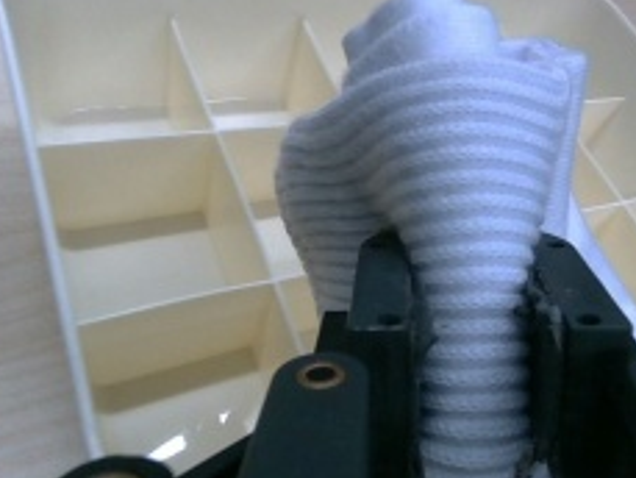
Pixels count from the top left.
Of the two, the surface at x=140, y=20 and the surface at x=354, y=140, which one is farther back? surface at x=140, y=20
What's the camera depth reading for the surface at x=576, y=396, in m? 0.071
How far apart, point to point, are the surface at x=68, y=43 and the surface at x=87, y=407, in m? 0.161
